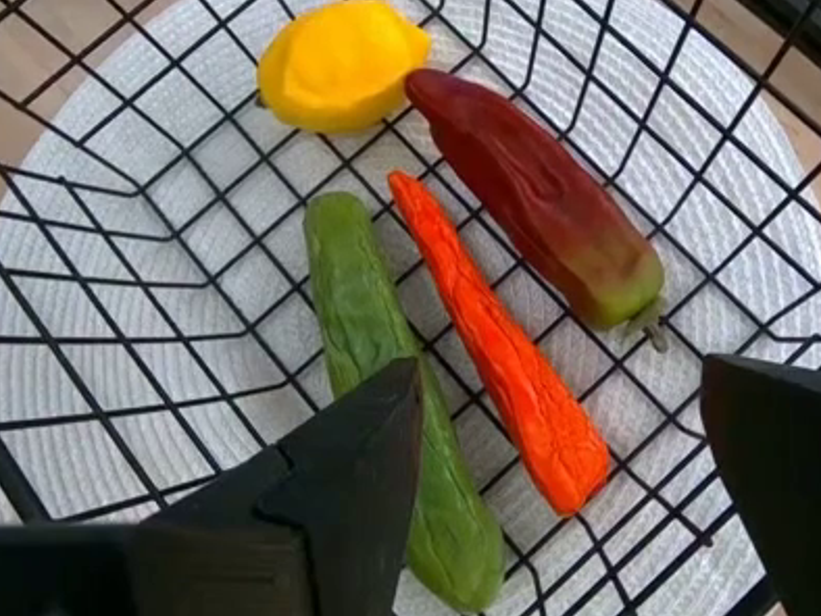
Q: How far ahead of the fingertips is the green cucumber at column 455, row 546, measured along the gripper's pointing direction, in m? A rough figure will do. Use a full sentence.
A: For the fingertips to be even with the green cucumber at column 455, row 546, the arm must advance 0.08 m.
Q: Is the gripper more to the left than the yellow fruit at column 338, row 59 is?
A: No.
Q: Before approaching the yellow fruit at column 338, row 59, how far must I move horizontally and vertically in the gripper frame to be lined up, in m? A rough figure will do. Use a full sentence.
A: The alignment correction needed for the yellow fruit at column 338, row 59 in the gripper's frame is 0.08 m to the left and 0.04 m up.
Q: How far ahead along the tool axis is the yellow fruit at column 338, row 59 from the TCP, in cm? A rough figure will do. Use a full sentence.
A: Ignoring sideways offset, the yellow fruit at column 338, row 59 is ahead of the fingertips along the tool axis by 18 cm.
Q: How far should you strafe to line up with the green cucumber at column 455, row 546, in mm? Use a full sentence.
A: The left/right gap between the gripper fingers and the green cucumber at column 455, row 546 measures 27 mm to the left.
